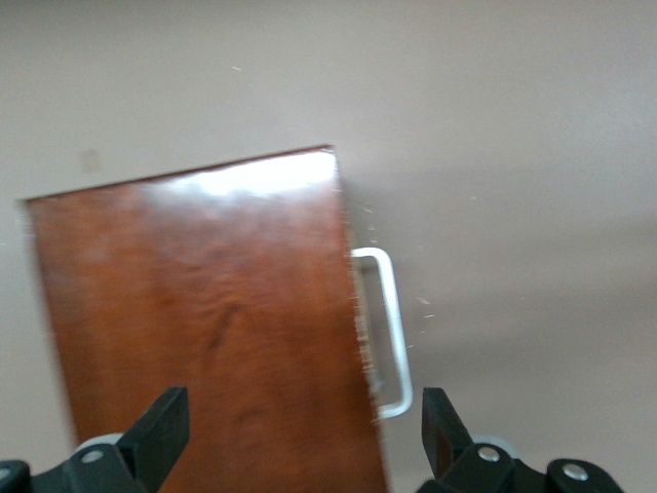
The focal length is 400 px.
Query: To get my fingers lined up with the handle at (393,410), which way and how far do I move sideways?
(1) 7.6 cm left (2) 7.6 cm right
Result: (2) 7.6 cm right
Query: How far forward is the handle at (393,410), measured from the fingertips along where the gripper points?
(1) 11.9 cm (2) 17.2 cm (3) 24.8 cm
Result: (3) 24.8 cm
